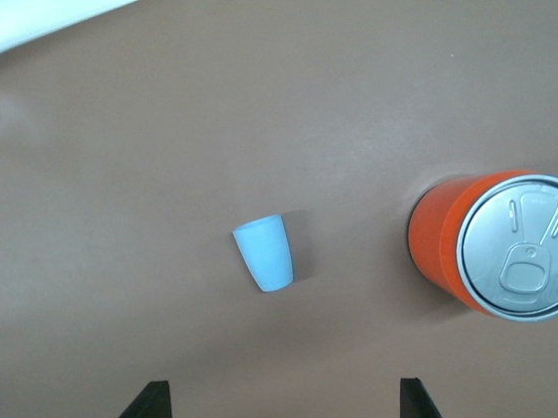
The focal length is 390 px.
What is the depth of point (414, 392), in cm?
13.4
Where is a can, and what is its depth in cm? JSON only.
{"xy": [509, 241], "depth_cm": 44.4}
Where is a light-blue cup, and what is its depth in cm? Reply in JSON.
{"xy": [261, 239], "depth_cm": 57.5}
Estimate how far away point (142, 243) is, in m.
0.65
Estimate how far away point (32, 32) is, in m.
0.60
